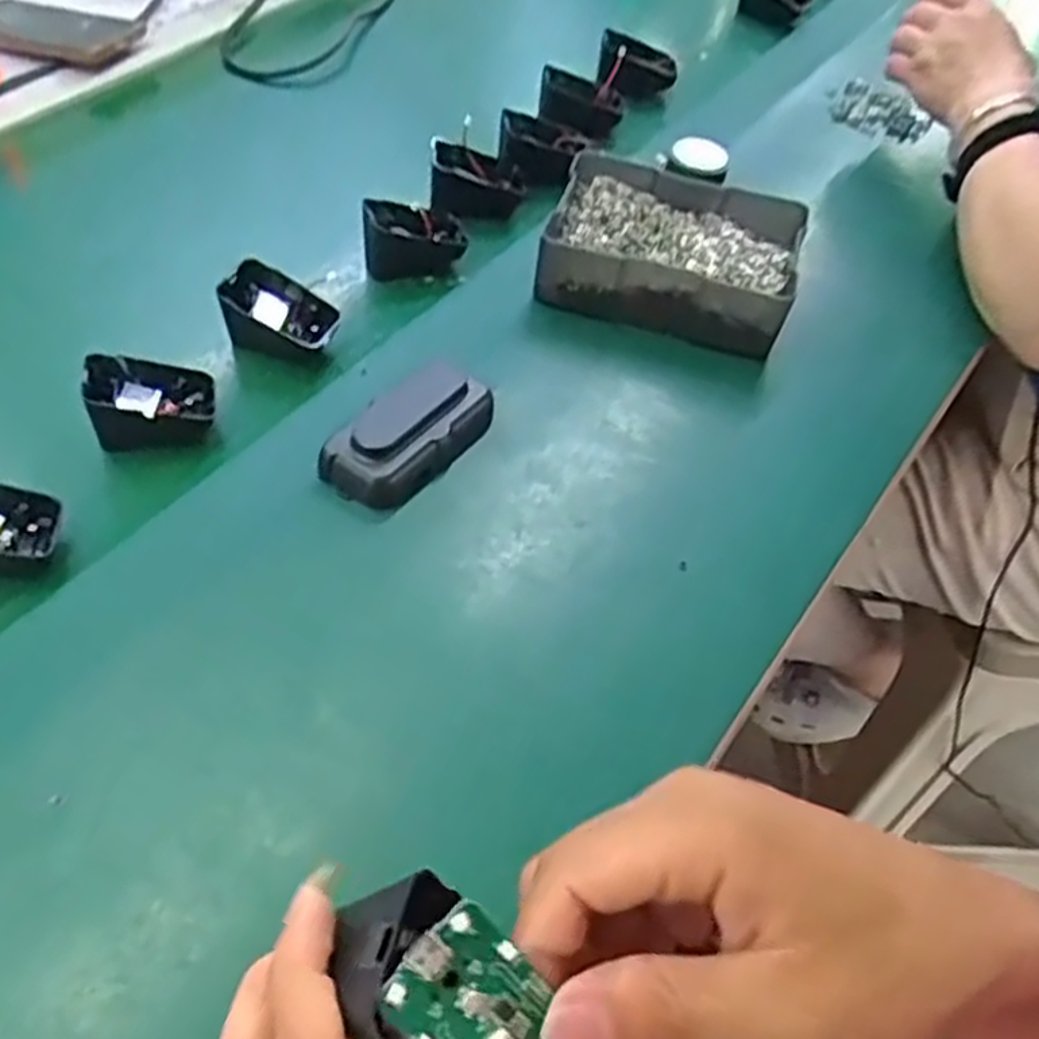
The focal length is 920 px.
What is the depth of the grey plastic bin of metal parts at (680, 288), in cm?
60.4
